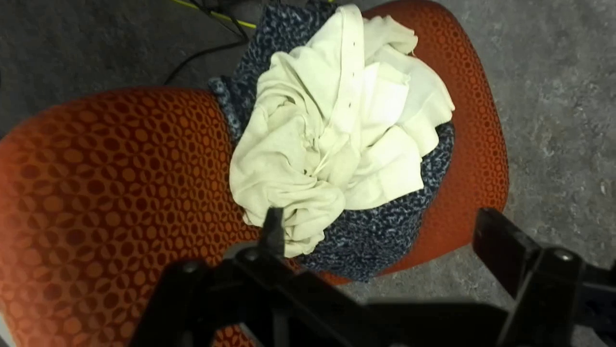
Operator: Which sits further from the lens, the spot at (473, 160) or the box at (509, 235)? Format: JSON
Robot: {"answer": null}
